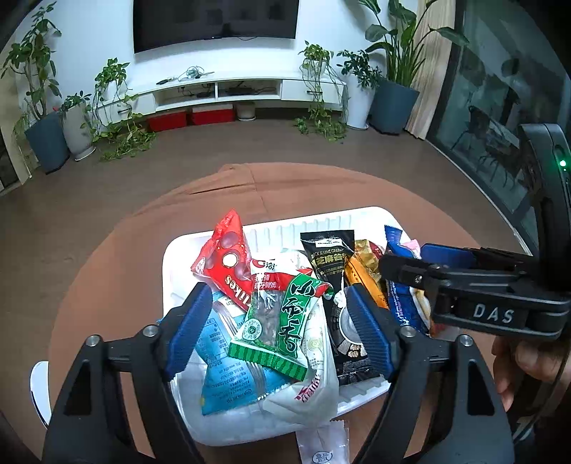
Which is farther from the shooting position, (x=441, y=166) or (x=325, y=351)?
(x=441, y=166)

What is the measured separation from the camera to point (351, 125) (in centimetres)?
201.7

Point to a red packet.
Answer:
(225,261)

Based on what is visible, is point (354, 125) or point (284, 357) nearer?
point (284, 357)

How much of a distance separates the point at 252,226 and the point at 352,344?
14.8 cm

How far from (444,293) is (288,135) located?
171.6 centimetres

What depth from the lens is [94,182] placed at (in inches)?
44.83

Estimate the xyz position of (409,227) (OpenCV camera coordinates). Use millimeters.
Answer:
(192, -4, 287)

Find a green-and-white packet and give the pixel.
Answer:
(282,321)

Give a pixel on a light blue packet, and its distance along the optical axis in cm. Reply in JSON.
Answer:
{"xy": [221, 357], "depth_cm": 14.4}

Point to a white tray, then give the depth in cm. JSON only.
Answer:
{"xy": [186, 250], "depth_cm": 21.0}

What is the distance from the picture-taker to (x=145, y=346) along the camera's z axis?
0.055m

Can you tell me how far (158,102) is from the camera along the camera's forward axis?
4.557 ft

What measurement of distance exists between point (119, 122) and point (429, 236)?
2105mm

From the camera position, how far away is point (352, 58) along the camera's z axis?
1.526m

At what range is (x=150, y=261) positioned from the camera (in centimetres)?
22.4

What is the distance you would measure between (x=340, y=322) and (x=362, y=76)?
2244mm

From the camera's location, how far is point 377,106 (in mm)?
1951

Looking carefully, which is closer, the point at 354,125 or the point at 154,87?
the point at 154,87

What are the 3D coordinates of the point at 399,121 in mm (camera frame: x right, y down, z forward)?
(1337, -1220, 1973)

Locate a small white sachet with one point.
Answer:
(323, 443)

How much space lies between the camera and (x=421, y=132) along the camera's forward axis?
2.150 meters
